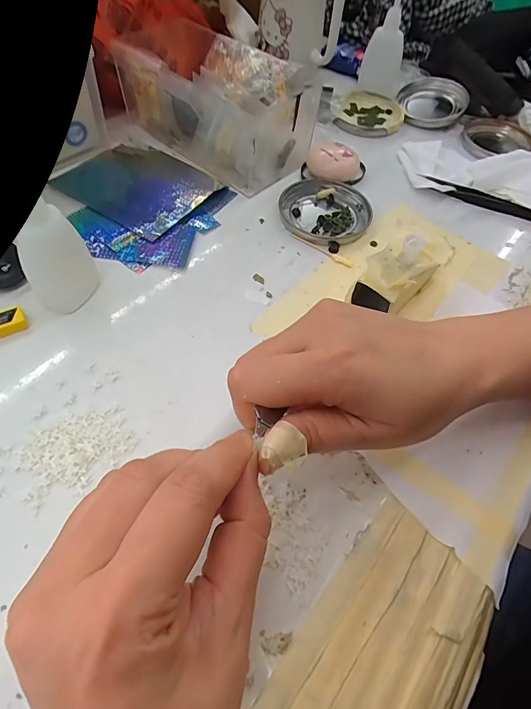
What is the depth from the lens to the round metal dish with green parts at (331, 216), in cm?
35.3
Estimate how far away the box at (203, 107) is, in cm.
37.4
